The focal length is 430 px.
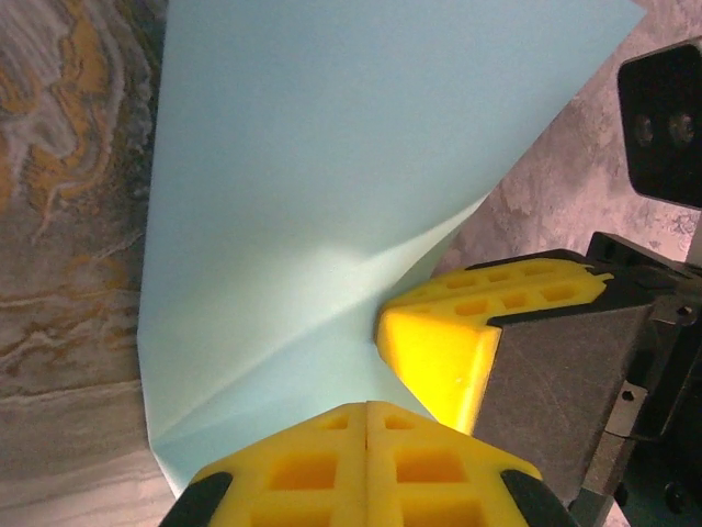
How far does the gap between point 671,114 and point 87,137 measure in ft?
0.446

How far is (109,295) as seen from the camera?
7.5 cm

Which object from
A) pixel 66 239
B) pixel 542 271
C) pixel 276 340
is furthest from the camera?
pixel 542 271

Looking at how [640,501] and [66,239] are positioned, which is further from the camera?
[640,501]

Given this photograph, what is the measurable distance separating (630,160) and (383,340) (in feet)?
0.322

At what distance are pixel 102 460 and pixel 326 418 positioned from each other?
0.145ft

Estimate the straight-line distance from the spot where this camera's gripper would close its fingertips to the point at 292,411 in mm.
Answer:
30

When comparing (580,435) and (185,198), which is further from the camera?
(580,435)

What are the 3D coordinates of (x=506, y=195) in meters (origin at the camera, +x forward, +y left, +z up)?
(0.180, -0.063, 0.029)

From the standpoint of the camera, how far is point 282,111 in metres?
0.085

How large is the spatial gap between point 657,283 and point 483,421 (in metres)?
0.057

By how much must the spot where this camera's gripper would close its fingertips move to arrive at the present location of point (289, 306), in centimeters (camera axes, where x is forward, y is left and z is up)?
(1.0, 1.7, 2.5)

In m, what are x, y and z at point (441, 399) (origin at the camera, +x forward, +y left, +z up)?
(0.116, -0.023, -0.036)

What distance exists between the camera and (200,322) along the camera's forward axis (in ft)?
0.286

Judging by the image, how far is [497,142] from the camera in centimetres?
15.4

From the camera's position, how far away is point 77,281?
7.1 centimetres

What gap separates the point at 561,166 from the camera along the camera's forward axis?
0.219 m

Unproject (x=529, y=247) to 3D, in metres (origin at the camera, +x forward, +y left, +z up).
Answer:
(0.215, -0.087, 0.008)

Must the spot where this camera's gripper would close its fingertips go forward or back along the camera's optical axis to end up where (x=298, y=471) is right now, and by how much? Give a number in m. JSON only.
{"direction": "back", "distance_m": 0.022}

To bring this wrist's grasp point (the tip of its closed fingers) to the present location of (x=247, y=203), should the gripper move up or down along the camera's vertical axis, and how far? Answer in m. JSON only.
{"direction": "up", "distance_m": 0.047}

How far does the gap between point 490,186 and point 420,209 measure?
0.047m

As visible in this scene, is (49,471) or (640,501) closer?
(49,471)

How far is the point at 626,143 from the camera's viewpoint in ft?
0.445

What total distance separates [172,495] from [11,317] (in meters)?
0.055

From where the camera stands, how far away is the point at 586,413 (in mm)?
109

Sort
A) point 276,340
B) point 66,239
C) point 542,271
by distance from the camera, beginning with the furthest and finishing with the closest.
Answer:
1. point 542,271
2. point 276,340
3. point 66,239

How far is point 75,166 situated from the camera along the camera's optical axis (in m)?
0.066
